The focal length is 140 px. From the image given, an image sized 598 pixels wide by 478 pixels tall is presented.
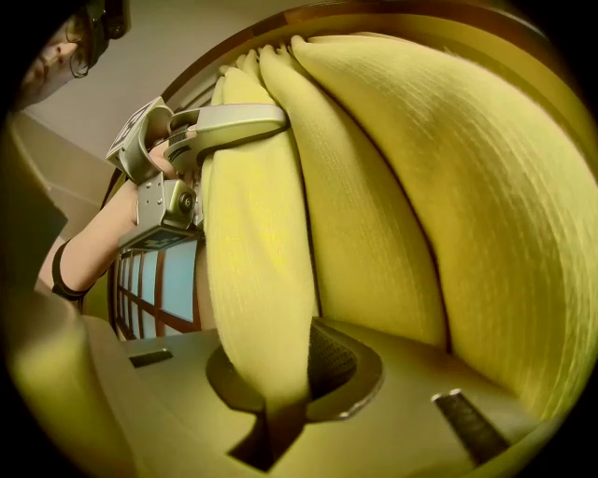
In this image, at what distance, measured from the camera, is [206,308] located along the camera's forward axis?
0.258 meters

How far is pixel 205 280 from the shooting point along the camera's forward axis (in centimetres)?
27.2

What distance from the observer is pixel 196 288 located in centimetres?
28.2

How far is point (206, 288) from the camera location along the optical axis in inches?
10.45

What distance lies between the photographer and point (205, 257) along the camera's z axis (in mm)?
289

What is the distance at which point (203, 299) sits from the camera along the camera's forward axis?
26.5 centimetres

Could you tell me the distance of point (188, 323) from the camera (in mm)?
270
